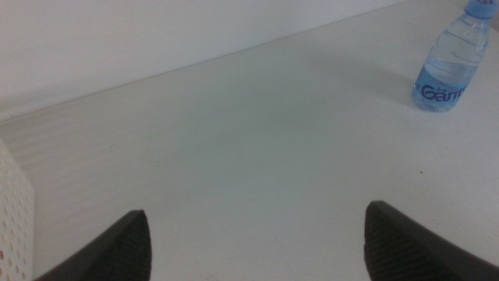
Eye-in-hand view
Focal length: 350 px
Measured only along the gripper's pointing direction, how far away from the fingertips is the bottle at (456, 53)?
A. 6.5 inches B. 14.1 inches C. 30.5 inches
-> B
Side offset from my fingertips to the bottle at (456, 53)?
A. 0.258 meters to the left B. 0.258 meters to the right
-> B
